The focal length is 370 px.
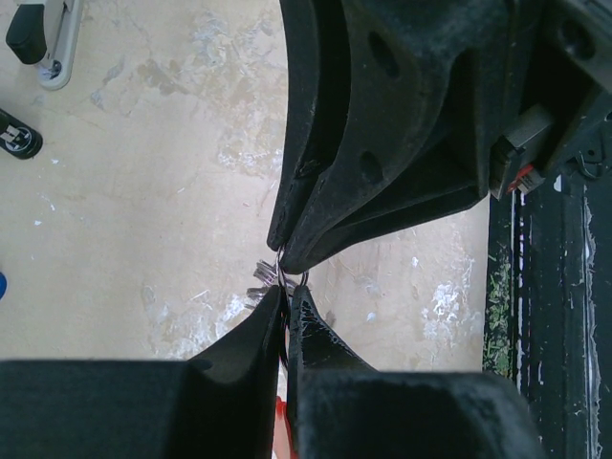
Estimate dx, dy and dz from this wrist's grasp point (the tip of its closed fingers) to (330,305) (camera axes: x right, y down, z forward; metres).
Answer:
(0.027, 0.046, 0.215)

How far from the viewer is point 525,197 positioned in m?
0.38

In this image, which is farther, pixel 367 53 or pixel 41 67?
pixel 41 67

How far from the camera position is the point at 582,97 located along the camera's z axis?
77 millimetres

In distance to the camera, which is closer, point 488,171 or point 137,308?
point 488,171

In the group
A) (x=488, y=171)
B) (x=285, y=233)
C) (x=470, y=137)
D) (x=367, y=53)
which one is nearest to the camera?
(x=367, y=53)

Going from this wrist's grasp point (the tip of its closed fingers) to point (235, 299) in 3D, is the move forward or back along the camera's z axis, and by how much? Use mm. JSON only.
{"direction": "forward", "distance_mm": 219}

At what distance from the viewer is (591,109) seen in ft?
0.25

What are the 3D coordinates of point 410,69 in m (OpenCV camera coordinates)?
(0.014, -0.024, 0.054)

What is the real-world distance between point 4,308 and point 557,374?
1.774 feet

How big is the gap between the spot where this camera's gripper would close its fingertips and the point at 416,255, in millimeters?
252

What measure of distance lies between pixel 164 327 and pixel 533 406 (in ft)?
1.15

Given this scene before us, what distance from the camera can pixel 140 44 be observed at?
44.9cm

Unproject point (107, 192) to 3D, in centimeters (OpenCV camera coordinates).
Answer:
(-22.1, -4.3, 40.1)

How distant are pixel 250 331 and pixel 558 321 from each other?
1.188 feet

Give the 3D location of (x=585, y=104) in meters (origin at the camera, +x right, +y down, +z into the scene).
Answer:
(0.058, -0.027, 0.077)

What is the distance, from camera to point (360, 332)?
356 mm

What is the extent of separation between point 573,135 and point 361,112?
5.2 cm

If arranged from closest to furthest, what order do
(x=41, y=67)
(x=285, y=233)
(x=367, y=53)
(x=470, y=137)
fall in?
(x=367, y=53), (x=470, y=137), (x=285, y=233), (x=41, y=67)

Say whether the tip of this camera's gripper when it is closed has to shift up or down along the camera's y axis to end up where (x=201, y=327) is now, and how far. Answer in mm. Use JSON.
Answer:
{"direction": "down", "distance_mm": 67}

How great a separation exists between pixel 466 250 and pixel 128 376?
0.38m

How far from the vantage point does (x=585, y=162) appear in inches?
15.08

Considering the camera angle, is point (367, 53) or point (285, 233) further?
point (285, 233)

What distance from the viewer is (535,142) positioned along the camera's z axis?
0.09 metres

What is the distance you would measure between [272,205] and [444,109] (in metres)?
0.32

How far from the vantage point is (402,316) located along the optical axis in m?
0.36

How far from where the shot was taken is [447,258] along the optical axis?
371 mm
